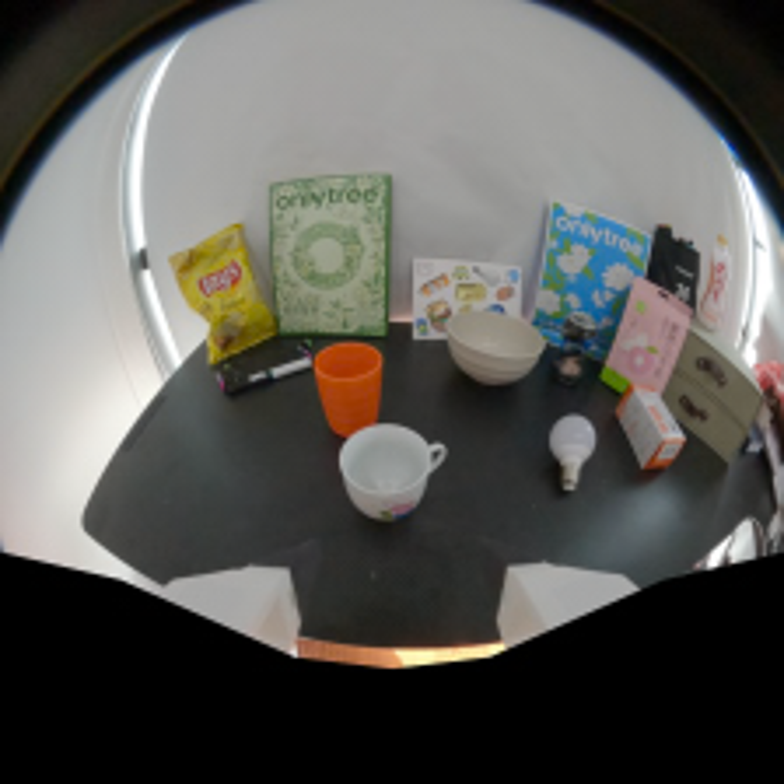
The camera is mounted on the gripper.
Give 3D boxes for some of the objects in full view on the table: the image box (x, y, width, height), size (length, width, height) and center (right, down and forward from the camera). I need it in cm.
1. white teacup: [340, 424, 108, 98]; [12.1, 7.8, 6.7]; [1.7, 7.6, 27.4] cm

